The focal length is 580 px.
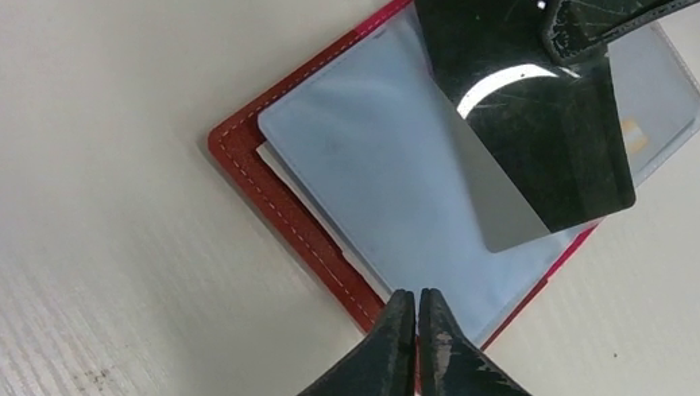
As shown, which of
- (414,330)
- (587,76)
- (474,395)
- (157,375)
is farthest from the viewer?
(587,76)

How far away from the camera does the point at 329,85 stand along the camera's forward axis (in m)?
0.172

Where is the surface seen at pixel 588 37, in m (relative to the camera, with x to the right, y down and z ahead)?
(0.070, -0.047, 0.165)

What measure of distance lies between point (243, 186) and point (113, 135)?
3.6cm

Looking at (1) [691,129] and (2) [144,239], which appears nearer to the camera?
(2) [144,239]

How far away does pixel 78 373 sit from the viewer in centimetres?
15.5

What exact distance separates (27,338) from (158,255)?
0.036 m

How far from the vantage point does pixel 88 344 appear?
0.156 meters

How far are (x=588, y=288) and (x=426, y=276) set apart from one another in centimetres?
6.8

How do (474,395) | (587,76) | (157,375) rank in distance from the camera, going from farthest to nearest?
1. (587,76)
2. (157,375)
3. (474,395)

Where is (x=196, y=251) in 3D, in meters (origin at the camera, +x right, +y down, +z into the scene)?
(-0.041, 0.015, 0.166)

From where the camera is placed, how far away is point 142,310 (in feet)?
0.527

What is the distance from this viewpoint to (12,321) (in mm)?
153

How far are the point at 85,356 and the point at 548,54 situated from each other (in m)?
0.157

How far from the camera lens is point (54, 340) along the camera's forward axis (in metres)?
0.155

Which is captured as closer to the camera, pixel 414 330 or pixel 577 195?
pixel 414 330

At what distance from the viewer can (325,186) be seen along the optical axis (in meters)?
0.167

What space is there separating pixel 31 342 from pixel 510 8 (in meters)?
0.162

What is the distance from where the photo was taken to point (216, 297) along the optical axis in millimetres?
166

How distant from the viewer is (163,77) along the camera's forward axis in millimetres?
170

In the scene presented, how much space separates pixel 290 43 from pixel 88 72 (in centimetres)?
5.5

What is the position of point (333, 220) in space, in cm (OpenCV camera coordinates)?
(-0.4, 0.6, 16.7)
